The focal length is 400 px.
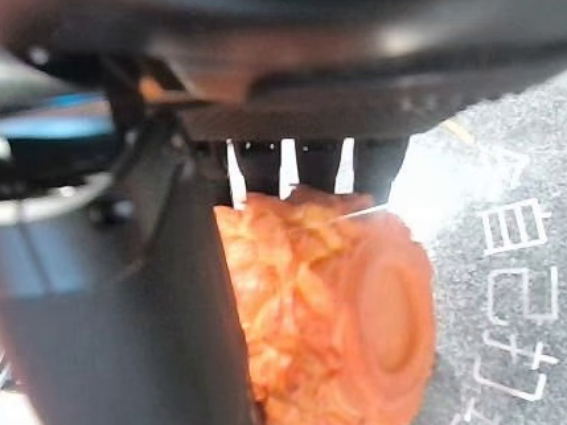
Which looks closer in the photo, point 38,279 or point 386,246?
point 38,279

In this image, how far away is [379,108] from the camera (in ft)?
0.204

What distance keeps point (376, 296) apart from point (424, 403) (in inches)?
2.65

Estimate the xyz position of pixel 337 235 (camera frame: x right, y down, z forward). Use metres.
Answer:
(0.015, 0.006, 0.111)

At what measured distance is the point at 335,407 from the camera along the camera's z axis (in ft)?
0.321

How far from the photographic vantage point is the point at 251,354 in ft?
0.325

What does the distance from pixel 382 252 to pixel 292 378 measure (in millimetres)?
42

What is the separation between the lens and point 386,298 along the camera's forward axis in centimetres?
11.0

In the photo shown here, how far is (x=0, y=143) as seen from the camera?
0.048 m

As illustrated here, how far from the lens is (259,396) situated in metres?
0.095

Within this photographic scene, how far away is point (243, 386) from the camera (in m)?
0.068

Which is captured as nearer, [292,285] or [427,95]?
[427,95]

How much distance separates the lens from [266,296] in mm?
105

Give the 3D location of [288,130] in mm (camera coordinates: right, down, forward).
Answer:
(1, -15, 75)

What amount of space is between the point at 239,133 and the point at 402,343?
7.5cm

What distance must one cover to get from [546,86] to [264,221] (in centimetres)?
13.5

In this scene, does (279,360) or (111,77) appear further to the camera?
(279,360)

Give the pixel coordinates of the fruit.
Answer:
(325,325)
